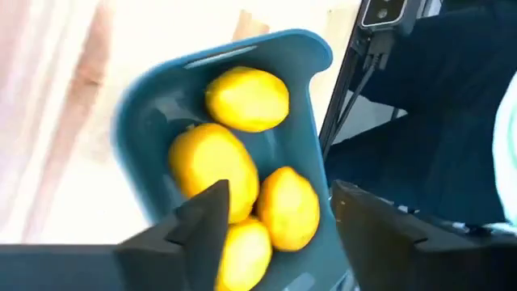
sideways move to the blue bin at [138, 145]: left 10 cm
sideways move to the lowest yellow fruit at [246, 258]: left 2 cm
the lowest yellow fruit at [246, 258] approach depth from the jaw tips: 6 cm
jaw tips to the blue bin at [138, 145] forward along the approach axis: 8 cm
